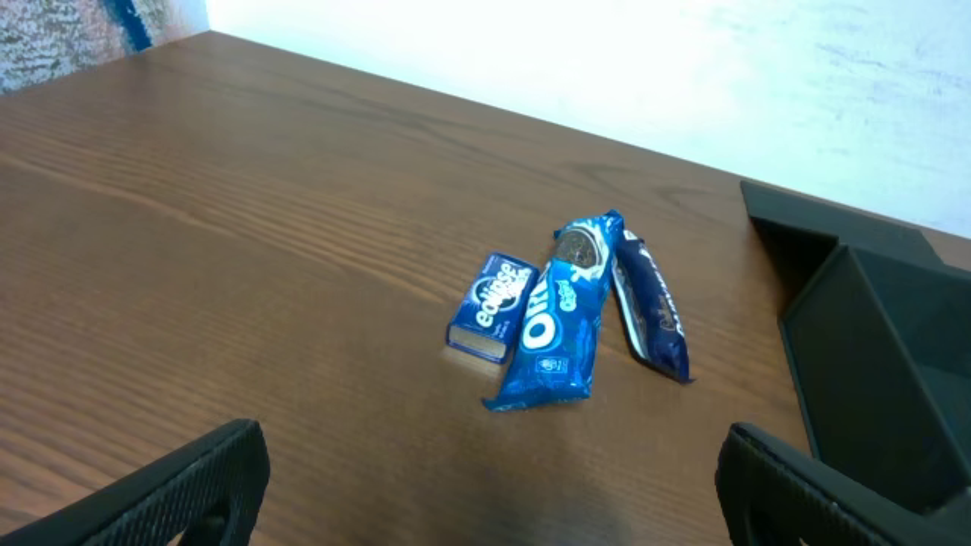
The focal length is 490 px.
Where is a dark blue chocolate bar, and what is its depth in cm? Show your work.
Location: (483, 326)
Edges: (465, 295), (521, 316)
Size in the image = √((521 − 465)² + (316 − 295)²) = 60 px
Actual size ≈ 3.8 cm
Distance = focal length × actual size ÷ size in the image = 490 × 3.8 ÷ 60 = 31.0 cm
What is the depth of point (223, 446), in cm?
8.1
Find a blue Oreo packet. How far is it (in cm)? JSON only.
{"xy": [551, 369], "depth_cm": 26.4}
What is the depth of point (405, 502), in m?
0.232
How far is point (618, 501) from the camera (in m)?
0.249
